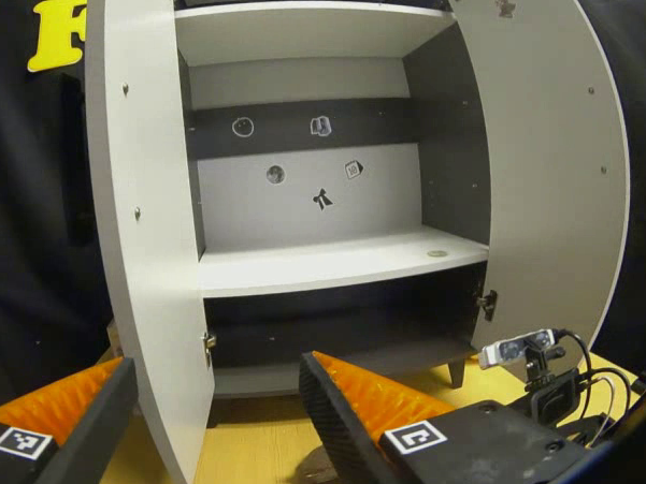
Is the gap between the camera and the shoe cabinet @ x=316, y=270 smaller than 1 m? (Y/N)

Y

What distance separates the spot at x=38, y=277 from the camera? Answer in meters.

Around 0.731 m

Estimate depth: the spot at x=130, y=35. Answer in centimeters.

Around 18.9 cm

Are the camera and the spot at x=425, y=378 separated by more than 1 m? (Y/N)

N

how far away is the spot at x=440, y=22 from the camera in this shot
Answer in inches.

Around 18.8 in

